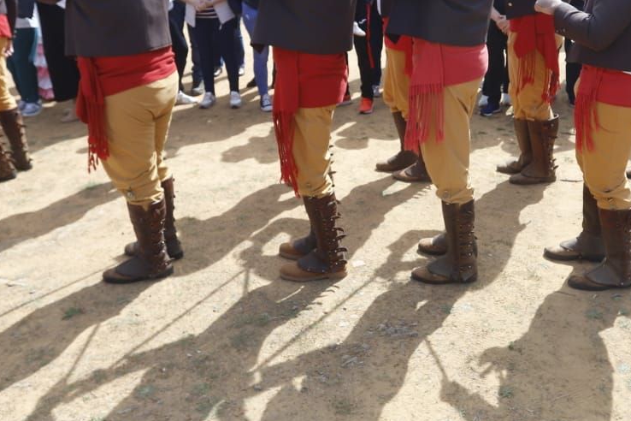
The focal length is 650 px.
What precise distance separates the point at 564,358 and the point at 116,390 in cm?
204

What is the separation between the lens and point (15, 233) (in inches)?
193

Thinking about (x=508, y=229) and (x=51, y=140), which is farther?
(x=51, y=140)

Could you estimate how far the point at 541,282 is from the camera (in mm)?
3660

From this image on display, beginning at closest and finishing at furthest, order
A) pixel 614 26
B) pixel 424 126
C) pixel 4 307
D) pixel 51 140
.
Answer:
1. pixel 614 26
2. pixel 424 126
3. pixel 4 307
4. pixel 51 140

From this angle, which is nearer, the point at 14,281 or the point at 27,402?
the point at 27,402

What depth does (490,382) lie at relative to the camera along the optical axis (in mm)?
2946

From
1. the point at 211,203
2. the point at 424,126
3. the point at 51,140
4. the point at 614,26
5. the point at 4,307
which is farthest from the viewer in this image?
the point at 51,140

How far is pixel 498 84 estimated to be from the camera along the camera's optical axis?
6.58 meters

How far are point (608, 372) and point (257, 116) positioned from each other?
4.94 m

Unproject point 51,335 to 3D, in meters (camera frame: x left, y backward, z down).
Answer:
(1.29, -3.66, 0.61)

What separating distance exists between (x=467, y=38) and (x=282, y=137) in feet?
3.63

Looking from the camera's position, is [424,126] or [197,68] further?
[197,68]

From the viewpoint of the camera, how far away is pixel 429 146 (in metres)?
3.37

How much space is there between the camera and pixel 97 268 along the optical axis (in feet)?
14.1

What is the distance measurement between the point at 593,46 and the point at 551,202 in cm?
192

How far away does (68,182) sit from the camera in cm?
572

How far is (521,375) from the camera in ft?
9.73

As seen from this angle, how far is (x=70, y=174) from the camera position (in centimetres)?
589

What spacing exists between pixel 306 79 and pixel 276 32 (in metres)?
0.28

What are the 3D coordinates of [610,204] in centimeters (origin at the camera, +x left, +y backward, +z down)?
(-156, -329, -2)

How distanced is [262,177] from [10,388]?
8.63ft

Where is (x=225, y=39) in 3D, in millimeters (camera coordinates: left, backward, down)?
(951, -7238, -1867)
